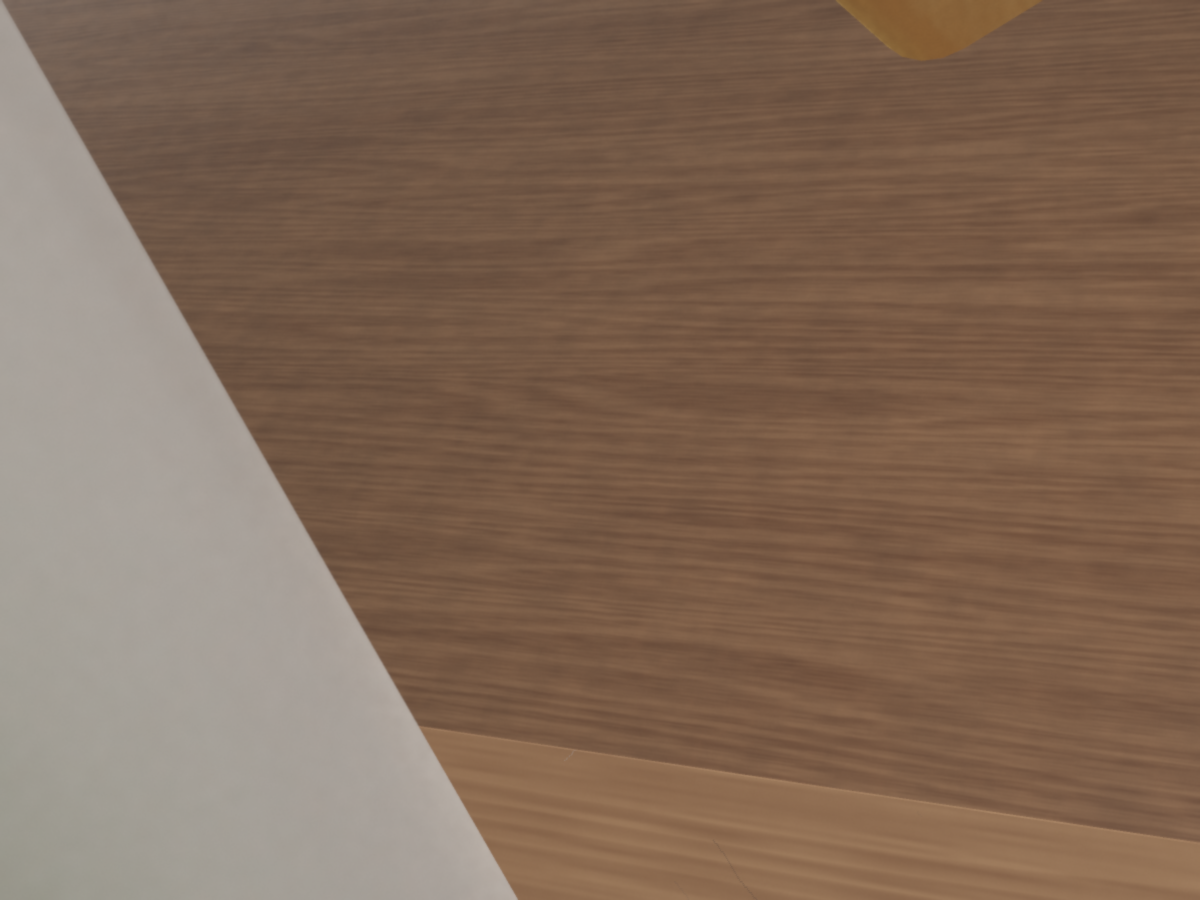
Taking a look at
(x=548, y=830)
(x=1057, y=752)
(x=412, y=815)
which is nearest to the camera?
(x=412, y=815)

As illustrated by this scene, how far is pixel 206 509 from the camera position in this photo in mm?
156

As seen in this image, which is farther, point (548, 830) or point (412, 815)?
point (548, 830)

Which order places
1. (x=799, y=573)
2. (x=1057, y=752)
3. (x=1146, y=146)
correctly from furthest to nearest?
(x=1146, y=146), (x=799, y=573), (x=1057, y=752)

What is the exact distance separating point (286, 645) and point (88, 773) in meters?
0.025

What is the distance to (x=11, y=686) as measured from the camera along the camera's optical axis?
14.1 centimetres

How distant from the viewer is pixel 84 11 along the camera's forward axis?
12.182 feet

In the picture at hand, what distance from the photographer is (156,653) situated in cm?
15.0

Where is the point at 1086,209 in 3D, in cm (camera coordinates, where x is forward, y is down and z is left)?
(215.3, -30.2, -61.1)

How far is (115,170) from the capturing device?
121.57 inches

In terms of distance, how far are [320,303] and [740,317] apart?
0.686 meters

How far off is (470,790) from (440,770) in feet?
1.395

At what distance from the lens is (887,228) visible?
88.63 inches

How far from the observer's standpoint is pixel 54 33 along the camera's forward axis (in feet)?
12.047

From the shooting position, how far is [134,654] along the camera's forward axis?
0.487 ft

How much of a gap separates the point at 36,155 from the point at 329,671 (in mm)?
61

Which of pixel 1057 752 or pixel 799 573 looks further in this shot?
pixel 799 573

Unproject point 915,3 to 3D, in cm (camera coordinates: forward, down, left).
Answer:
(33.9, -8.8, -6.2)

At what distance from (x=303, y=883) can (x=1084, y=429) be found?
5.881ft

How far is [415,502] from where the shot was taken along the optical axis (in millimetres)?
2133

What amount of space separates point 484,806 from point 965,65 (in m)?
2.070

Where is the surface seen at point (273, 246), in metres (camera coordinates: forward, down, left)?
(2.711, -0.322, 0.517)

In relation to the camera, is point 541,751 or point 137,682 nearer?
point 137,682
